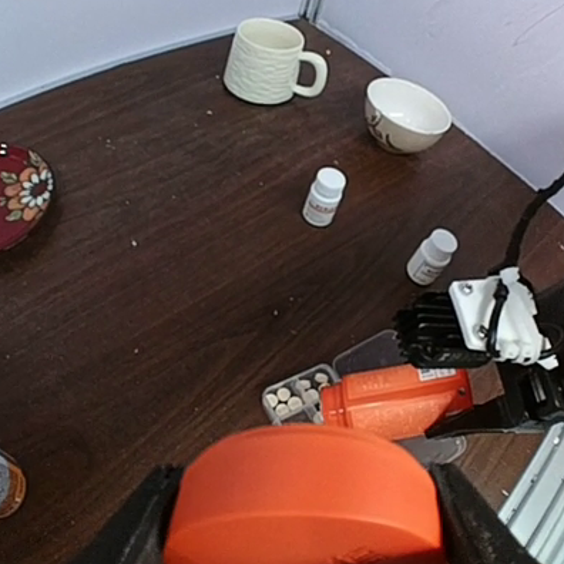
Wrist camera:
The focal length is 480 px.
larger camera distance the small white bottle at (x=433, y=254) or the orange bottle at (x=392, y=403):
The small white bottle.
the mug at (x=265, y=54) width estimate:
13.3 centimetres.
viewer distance to the mug at (x=265, y=54):
56.3 centimetres.
estimated 3D distance, the orange bottle at (x=392, y=403) to the mug at (x=265, y=54):
44.2 centimetres.
